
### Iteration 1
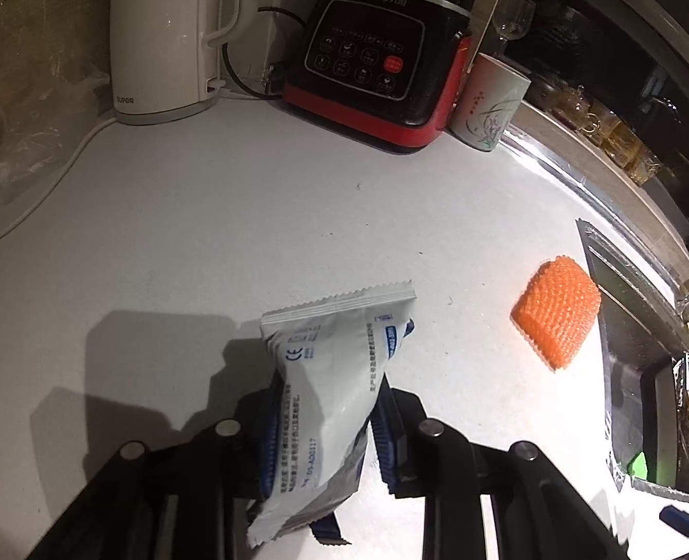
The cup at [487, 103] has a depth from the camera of 0.358 metres.

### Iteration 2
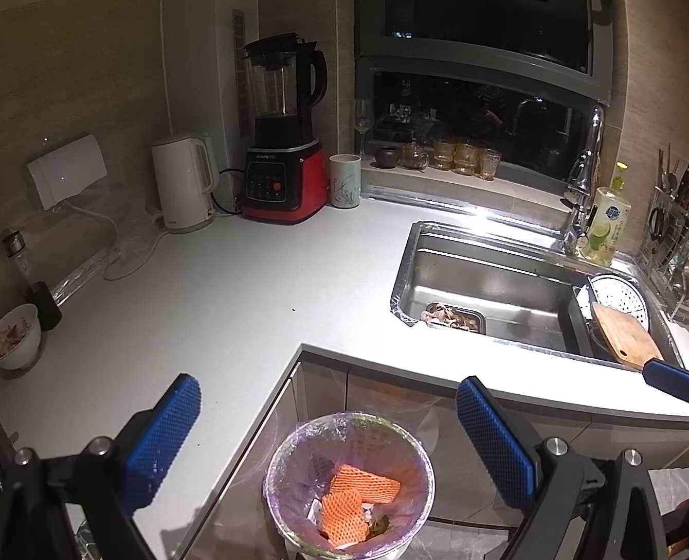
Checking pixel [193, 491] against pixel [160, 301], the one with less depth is pixel [193, 491].
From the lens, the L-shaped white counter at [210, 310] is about 0.518 metres away.
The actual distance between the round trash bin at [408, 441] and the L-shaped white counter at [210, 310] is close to 0.413 metres.
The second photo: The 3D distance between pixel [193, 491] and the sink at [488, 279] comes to 0.827 metres.
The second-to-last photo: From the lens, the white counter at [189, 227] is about 0.214 metres away.
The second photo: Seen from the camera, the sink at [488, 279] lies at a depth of 0.817 metres.
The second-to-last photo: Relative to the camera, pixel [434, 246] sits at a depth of 0.260 metres.
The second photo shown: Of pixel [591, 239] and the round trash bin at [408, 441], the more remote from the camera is pixel [591, 239].
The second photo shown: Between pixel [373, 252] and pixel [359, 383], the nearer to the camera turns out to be pixel [359, 383].
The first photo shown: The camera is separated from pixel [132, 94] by 0.255 metres.
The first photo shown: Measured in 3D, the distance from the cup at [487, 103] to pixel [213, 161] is 0.361 metres.
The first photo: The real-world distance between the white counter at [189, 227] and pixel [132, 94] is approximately 0.220 metres.
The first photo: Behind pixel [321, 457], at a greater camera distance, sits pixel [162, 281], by 0.106 metres.
